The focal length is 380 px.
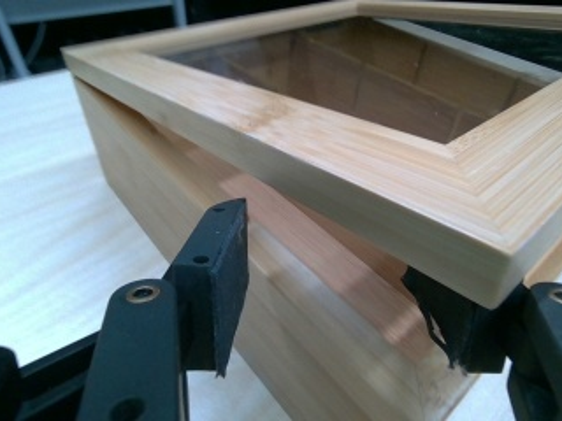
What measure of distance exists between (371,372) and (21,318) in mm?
174

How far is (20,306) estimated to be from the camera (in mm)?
187

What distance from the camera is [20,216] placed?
0.761 feet

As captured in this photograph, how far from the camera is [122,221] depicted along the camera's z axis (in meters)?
0.23

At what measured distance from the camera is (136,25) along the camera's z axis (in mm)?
2065

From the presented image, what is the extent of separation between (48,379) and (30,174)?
244mm

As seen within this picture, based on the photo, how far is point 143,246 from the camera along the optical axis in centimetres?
21.7

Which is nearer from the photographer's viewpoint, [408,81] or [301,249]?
[301,249]

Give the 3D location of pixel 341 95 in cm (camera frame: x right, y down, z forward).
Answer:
(4.3, -8.1, 26.7)

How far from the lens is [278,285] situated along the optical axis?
0.10 meters

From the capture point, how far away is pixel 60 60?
180.9 centimetres

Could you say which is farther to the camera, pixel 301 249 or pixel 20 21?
pixel 20 21

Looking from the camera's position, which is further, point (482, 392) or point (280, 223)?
point (280, 223)

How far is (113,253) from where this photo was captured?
0.697 ft

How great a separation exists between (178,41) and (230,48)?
3.5 cm

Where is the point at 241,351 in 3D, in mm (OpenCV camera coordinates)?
(-17, 61, 165)

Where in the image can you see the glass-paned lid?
(417,186)

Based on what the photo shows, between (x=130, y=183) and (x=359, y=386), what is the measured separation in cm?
16.3
